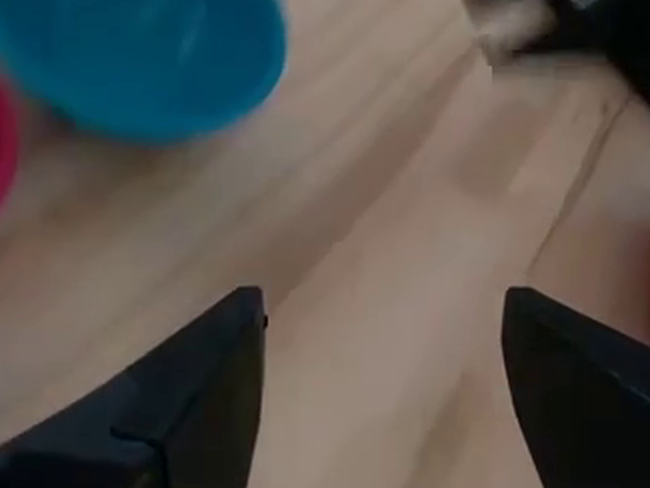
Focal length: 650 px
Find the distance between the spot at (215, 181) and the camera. Approximately 375 millimetres.
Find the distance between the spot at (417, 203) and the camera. Approximately 441 millimetres.
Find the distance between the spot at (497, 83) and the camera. Approximately 537 millimetres.
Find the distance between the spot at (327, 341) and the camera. Approximately 367 millimetres.
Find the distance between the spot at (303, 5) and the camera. Approximately 468 millimetres.
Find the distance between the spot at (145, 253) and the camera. Approximately 339 millimetres.
